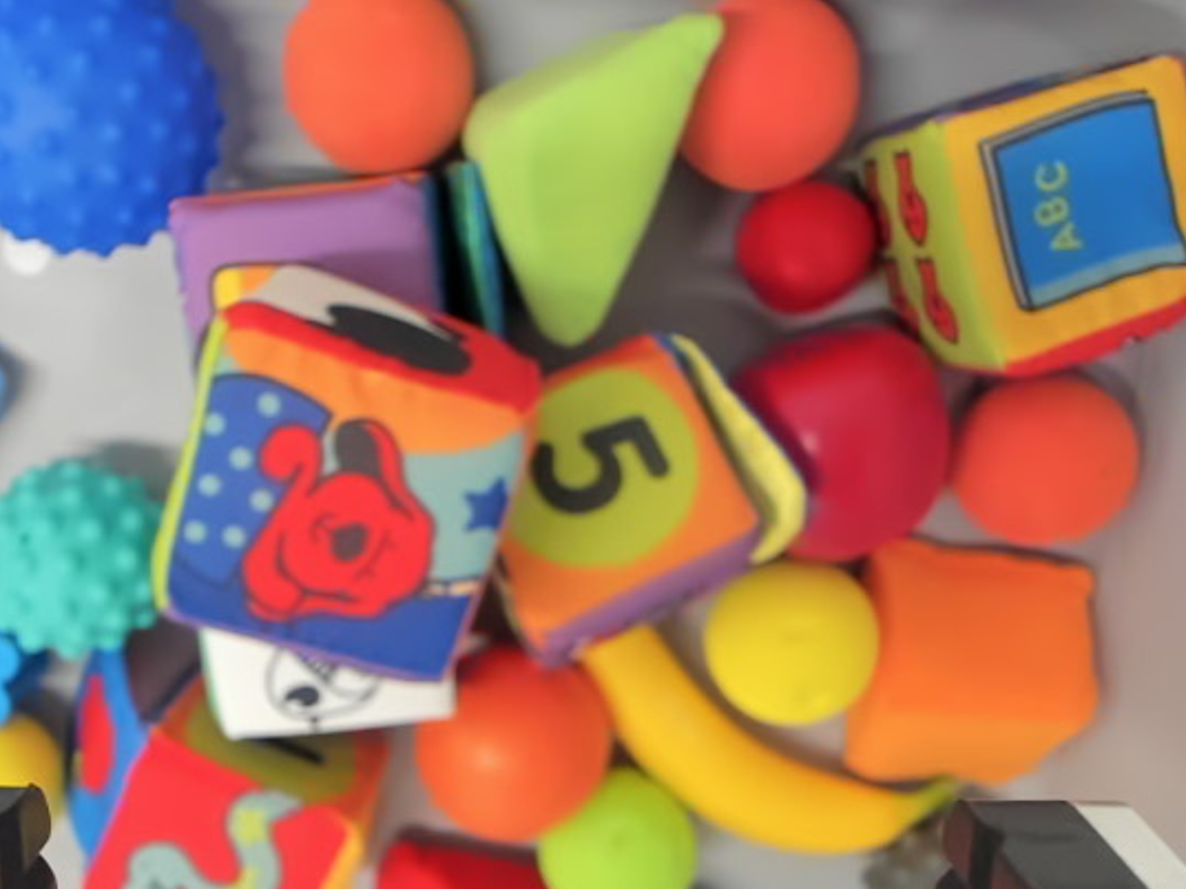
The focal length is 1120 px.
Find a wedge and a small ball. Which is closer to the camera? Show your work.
Wedge: at (587, 153), depth ≈ 31.4 cm
Small ball: at (791, 642), depth ≈ 39.1 cm
Comparison: 31.4 < 39.1
Closer to the camera: wedge
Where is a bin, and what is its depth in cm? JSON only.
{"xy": [74, 359], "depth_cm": 41.6}
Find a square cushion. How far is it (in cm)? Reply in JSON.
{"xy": [976, 657], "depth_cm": 41.9}
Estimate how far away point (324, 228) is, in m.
0.32
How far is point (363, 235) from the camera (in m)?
0.33
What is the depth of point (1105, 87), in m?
0.35
